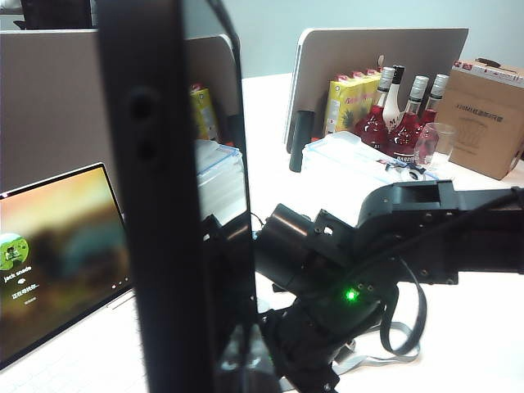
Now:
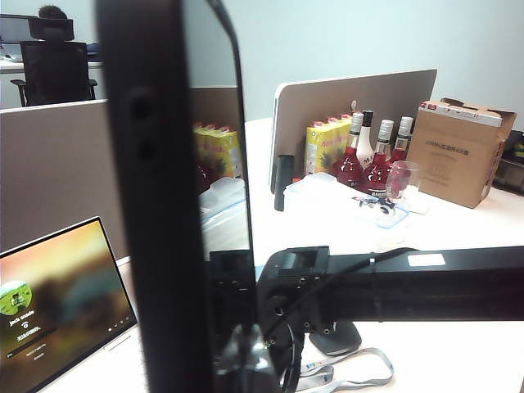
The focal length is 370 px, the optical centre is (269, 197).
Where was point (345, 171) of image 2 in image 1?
[369, 132]
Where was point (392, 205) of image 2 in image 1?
[422, 171]
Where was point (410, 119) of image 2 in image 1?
[445, 78]
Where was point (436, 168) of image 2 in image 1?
[465, 134]
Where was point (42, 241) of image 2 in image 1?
[40, 185]
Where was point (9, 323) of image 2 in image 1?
[4, 279]
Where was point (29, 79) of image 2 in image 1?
[32, 21]
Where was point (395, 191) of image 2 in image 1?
[422, 156]
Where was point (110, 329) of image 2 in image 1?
[114, 286]
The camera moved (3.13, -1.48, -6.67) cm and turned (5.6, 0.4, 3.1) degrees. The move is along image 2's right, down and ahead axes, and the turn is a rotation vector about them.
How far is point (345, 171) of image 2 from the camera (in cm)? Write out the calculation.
Same point in image 1: (369, 132)
Lens distortion: small
Without the rotation = (369, 132) rotated by (-5.6, -0.4, -3.1) degrees = (362, 164)
Shift in x = 362 − 345 = 17 px
Pixels from centre = 362 − 269 = 93 px
Depth = (focal length × move right − pixels from centre × move ahead) / shift = (370 × 3.13 − 93 × (-6.67)) / 17 = (1158.1 − (-620.31)) / 17 = 1778.41 / 17 = 104.6 cm
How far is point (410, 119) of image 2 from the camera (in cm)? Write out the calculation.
Same point in image 1: (445, 78)
Lens distortion: small
Without the rotation = (445, 78) rotated by (-5.6, -0.4, -3.1) degrees = (432, 108)
Shift in x = 432 − 410 = 22 px
Pixels from centre = 432 − 269 = 163 px
Depth = (focal length × move right − pixels from centre × move ahead) / shift = (370 × 3.13 − 163 × (-6.67)) / 22 = (1158.1 − (-1087.21)) / 22 = 2245.31 / 22 = 102.1 cm
